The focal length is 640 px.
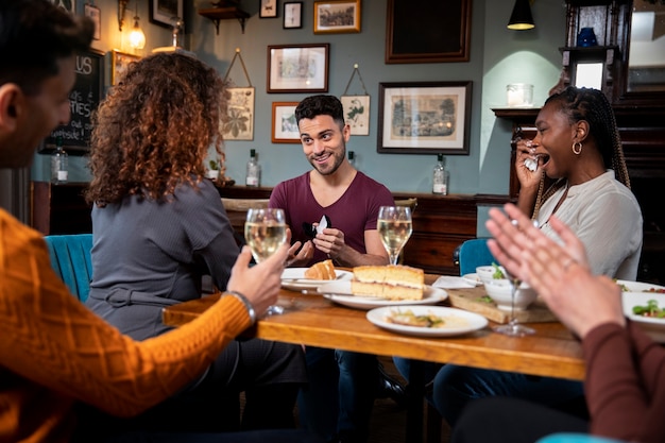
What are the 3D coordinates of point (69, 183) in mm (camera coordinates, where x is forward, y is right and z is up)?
(4543, -1871, 272)

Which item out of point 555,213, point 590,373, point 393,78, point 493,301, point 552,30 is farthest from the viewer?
point 393,78

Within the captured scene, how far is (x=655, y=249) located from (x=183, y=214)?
3.62 m

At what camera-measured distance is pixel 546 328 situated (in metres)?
1.33

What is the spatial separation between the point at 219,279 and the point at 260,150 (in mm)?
4372

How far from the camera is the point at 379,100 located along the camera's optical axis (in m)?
5.45

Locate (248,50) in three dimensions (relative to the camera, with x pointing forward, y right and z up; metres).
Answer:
(5.91, -0.78, 1.58)

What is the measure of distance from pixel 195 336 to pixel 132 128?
0.76 meters

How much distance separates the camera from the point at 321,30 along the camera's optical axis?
559 centimetres

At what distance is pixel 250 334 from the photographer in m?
1.31

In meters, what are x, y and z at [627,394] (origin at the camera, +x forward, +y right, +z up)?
(0.88, 0.41, -0.24)

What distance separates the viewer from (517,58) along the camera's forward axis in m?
4.69

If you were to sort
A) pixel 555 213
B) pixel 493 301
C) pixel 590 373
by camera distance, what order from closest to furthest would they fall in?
pixel 590 373, pixel 493 301, pixel 555 213

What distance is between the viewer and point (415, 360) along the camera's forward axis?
164 cm

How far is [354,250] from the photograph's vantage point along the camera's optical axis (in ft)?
7.98

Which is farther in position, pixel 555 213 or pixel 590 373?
pixel 555 213

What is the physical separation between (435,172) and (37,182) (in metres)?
3.03

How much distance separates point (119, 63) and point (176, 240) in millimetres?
4153

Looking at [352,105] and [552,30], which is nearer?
[552,30]

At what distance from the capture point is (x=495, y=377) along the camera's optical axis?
6.07 ft

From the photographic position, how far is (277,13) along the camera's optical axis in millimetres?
5758

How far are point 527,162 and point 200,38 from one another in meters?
4.27

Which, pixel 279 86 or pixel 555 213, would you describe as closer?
pixel 555 213
